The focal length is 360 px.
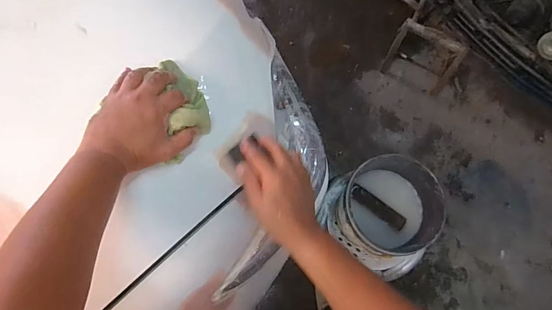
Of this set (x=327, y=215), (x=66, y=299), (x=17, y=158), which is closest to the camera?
(x=66, y=299)

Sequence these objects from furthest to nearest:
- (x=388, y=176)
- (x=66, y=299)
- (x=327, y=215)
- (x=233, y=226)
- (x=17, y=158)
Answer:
1. (x=327, y=215)
2. (x=388, y=176)
3. (x=233, y=226)
4. (x=17, y=158)
5. (x=66, y=299)

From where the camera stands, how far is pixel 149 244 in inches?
17.41

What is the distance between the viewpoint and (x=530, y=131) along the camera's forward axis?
1653mm

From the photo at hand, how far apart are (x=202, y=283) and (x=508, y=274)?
1.491 metres

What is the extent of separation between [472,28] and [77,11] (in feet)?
4.645

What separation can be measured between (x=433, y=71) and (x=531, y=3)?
525 mm

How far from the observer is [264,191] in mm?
474

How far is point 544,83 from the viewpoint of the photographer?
1376mm

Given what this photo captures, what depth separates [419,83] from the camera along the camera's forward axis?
1687 millimetres

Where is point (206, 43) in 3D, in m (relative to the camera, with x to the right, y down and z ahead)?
(-0.116, -0.186, 0.601)

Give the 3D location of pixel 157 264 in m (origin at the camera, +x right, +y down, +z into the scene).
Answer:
(-0.146, 0.135, 0.443)

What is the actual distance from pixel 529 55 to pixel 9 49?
155.3cm

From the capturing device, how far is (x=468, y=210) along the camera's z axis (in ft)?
5.057

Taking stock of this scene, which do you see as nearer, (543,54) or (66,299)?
(66,299)

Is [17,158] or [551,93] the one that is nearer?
[17,158]

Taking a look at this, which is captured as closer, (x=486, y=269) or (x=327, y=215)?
(x=327, y=215)

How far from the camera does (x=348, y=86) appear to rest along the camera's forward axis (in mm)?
1680

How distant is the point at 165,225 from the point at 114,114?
15.1 centimetres

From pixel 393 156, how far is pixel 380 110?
2.760 ft

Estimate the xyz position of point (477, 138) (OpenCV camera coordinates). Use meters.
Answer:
(0.921, -0.075, 1.653)

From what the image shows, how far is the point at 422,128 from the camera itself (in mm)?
1634

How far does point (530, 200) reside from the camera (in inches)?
60.95
